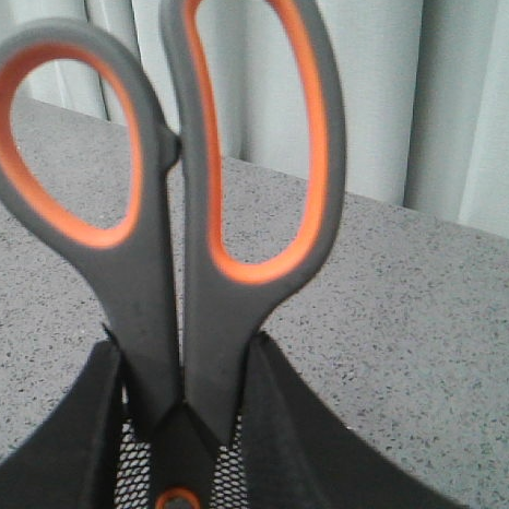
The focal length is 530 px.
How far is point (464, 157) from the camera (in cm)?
39.0
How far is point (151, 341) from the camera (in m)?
0.117
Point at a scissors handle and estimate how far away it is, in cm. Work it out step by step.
Position in the image: (232, 295)
Edges: (185, 214), (341, 204)
Size in the image = √((341 − 185)² + (214 − 204)²) = 156 px
True size ≈ 3.4 cm
Depth = focal length × true size / size in the image = 530 × 3.4 / 156 = 11.6 cm
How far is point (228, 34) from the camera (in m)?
0.480
